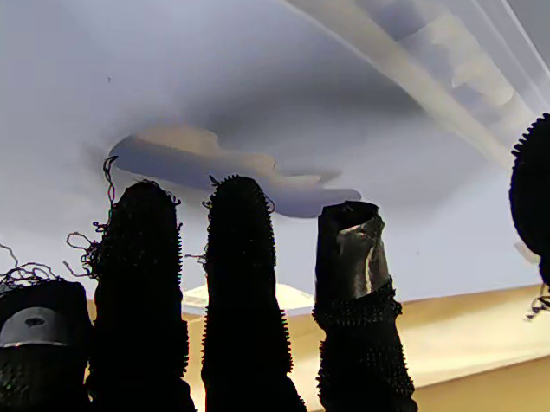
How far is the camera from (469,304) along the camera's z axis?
508 mm

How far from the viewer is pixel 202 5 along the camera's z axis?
103 mm

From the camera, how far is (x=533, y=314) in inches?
19.19

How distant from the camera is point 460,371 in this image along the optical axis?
0.497 meters
